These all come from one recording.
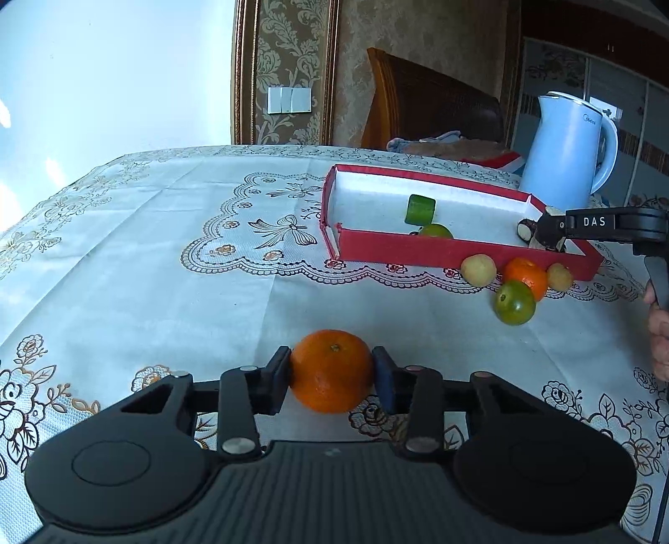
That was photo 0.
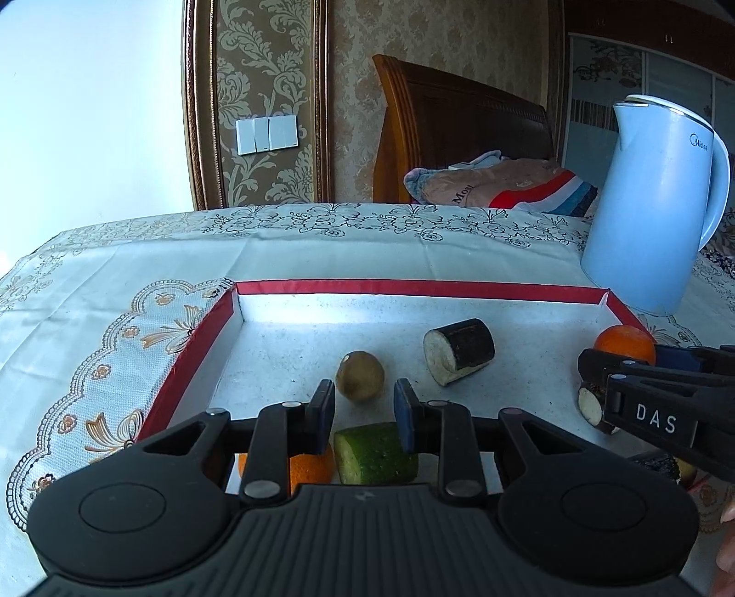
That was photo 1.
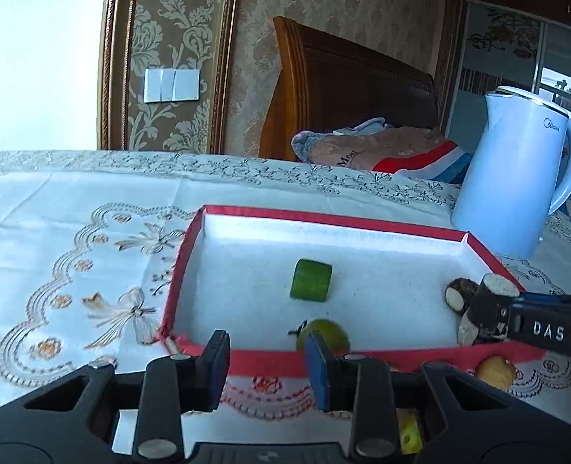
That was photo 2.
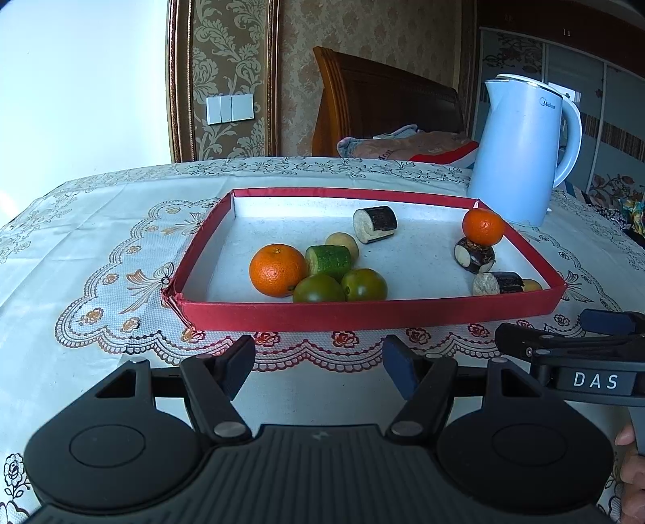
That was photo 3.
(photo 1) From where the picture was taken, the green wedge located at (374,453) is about 13.9 cm away.
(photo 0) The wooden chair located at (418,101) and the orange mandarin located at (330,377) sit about 153.9 cm from each other.
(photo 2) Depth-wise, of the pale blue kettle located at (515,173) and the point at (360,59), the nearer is the pale blue kettle located at (515,173).
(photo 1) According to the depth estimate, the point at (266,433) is 8.2 cm from the camera.
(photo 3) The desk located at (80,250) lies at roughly 28.0 cm from the camera.
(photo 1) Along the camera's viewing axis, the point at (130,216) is 67.0 cm out.
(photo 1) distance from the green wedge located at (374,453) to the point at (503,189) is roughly 107.9 cm
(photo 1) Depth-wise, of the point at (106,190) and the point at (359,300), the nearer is the point at (359,300).
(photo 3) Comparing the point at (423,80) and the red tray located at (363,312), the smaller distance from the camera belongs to the red tray located at (363,312).
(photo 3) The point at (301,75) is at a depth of 105.4 cm.
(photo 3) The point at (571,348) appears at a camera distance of 10.8 cm.
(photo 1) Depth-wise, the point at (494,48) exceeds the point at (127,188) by 75.1 cm.
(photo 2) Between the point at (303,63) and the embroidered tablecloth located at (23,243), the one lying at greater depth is the point at (303,63).
